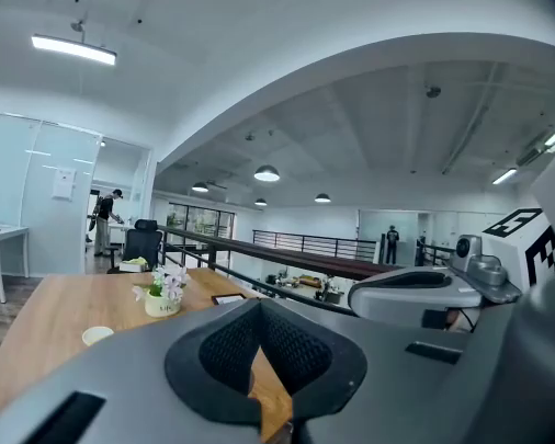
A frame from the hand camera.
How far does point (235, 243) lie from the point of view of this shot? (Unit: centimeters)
114.8

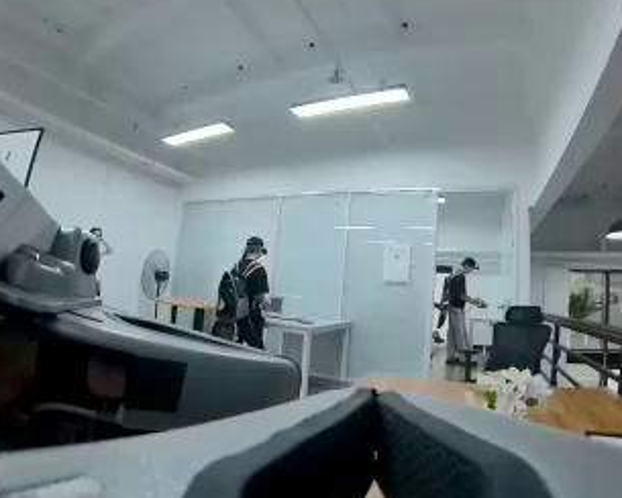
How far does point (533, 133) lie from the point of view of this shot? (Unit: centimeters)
287.9

